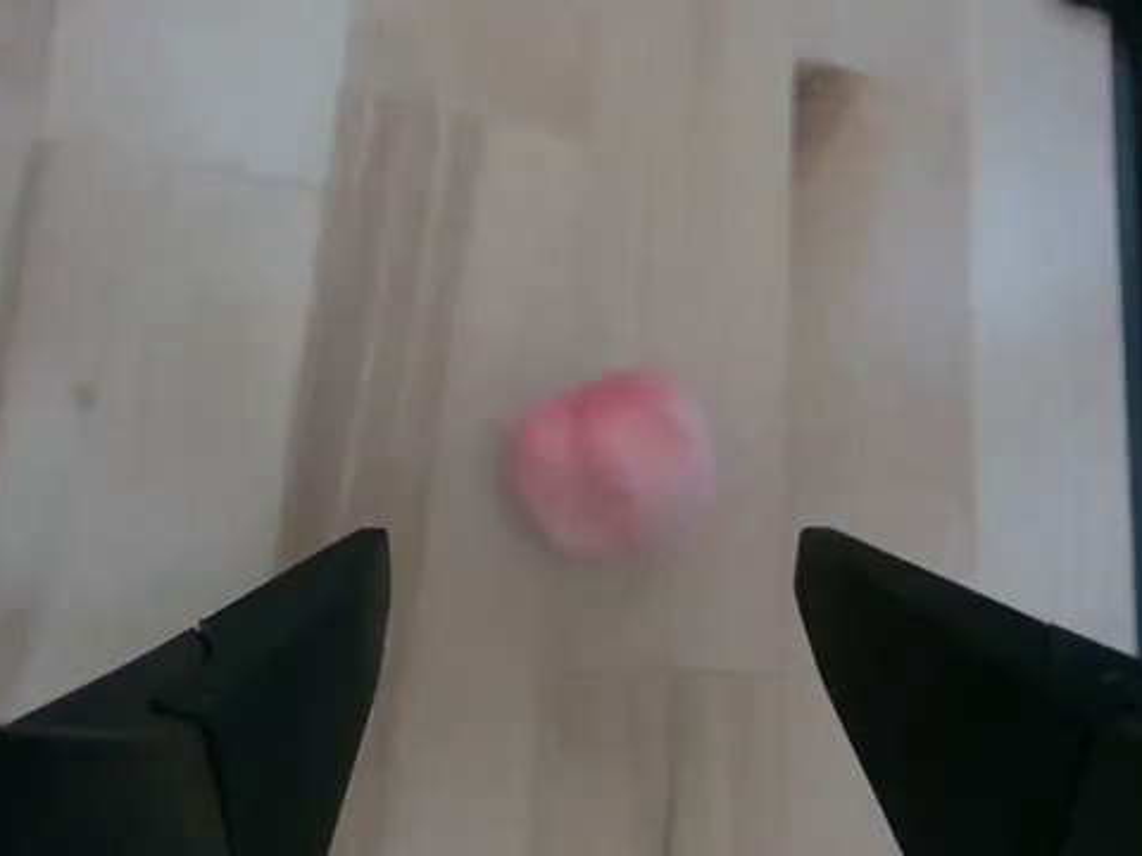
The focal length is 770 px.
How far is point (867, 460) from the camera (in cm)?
16.1
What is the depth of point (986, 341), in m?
0.17
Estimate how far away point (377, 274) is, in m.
0.14
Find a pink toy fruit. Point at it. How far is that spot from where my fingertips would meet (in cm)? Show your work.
Where the fingertips would meet: at (603, 570), depth ≈ 11.0 cm
Pink toy fruit: at (610, 464), depth ≈ 12.2 cm
Forward = object depth - fingertip depth = 12.2 - 11.0 = 1.2 cm
Right of the fingertips ≈ 0.2 cm
Down from the fingertips ≈ -1.4 cm
Distance = √(forward² + right² + down²) = √(1.2² + 0.2² + (-1.4)²) = 1.9 cm
